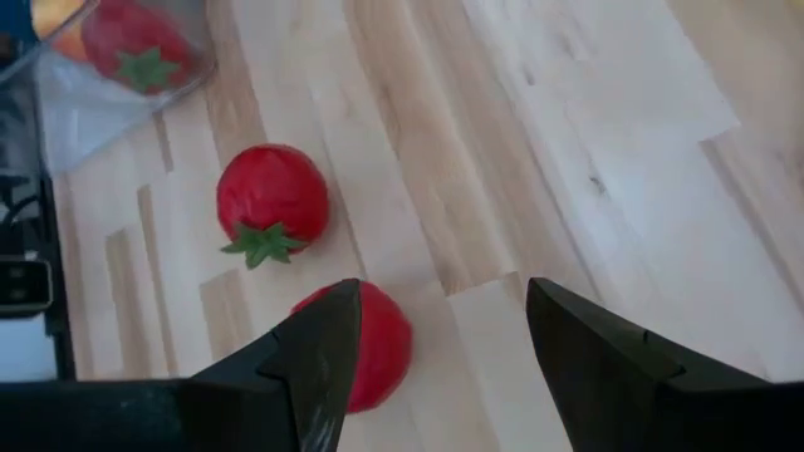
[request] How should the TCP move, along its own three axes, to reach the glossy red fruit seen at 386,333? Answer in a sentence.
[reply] The move is 22mm left, 64mm down and 77mm forward.
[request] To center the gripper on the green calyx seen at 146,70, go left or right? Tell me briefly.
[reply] Looks like left.
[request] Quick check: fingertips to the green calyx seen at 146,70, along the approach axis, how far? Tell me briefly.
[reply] 224mm along the approach axis.
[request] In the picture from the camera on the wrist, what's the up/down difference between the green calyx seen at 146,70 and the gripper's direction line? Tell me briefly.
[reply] 61mm up.
